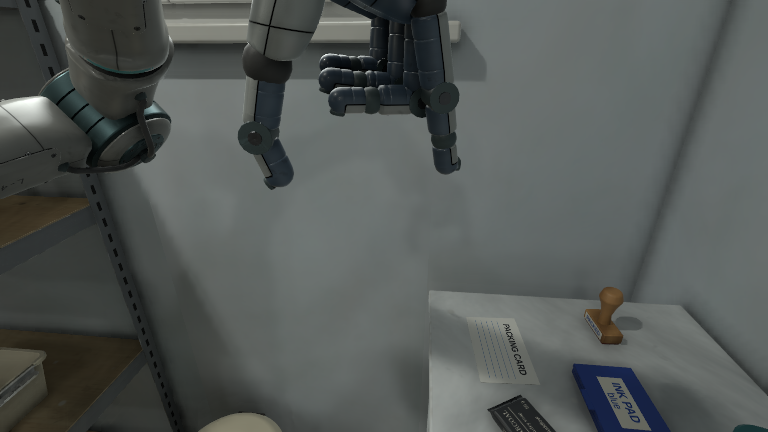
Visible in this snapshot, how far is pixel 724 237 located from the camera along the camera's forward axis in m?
0.547

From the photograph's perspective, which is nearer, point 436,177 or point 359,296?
point 436,177

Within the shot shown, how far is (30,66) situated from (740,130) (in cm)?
119.7

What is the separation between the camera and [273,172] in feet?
0.627

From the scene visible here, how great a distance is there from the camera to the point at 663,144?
64.4cm

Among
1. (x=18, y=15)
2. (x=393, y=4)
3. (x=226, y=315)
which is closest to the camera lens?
(x=393, y=4)

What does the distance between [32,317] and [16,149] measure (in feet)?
3.306

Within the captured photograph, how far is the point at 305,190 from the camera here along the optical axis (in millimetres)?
753

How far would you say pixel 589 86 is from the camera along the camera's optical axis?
61.9 cm

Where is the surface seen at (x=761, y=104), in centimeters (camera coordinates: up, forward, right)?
(14.8, 49.6, 50.2)

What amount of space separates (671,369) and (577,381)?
14.1cm

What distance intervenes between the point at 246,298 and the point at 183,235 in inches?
7.96

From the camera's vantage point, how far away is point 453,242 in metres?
0.767

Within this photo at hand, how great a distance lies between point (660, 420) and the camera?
417 millimetres

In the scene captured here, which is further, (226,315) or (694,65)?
(226,315)

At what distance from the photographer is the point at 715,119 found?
0.573m

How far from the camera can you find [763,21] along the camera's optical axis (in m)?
0.498

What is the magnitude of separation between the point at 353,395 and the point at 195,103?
794 mm

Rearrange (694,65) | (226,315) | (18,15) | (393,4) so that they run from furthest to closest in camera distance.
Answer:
1. (226,315)
2. (18,15)
3. (694,65)
4. (393,4)

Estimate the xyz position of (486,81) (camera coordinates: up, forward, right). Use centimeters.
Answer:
(22.8, 63.2, 17.4)

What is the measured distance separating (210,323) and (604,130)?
37.84 inches

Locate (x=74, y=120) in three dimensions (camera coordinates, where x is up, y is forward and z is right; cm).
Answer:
(8.9, 34.8, -28.9)

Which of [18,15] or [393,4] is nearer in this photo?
[393,4]
